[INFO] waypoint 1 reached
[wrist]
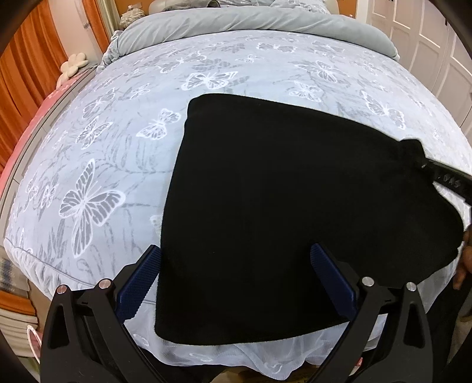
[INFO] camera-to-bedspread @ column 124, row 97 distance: 34.0 centimetres
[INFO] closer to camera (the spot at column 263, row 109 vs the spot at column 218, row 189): the spot at column 218, row 189
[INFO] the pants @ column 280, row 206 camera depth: 12.7 centimetres
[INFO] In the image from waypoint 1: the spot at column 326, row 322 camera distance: 9.0 centimetres
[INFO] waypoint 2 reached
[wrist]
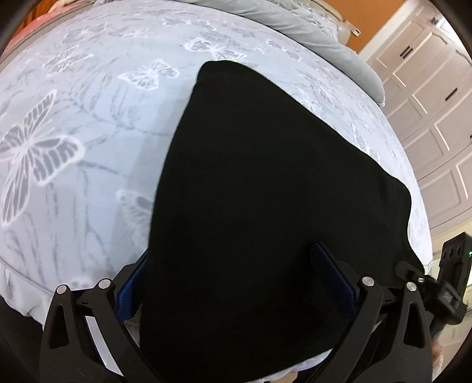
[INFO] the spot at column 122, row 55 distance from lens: 17.1 centimetres
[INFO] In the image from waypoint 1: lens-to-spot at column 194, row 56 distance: 42.4 centimetres
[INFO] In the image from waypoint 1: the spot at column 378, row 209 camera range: 11.9 centimetres
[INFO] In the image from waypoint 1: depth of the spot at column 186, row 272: 11.1 centimetres
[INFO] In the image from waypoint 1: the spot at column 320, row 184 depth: 13.2 centimetres
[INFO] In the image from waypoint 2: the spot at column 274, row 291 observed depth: 10.0 centimetres
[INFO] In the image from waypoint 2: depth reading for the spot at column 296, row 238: 11.3 centimetres
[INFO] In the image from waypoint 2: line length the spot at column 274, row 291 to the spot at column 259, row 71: 31.6 centimetres
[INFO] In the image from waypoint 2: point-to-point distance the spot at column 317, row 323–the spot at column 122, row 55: 37.9 centimetres
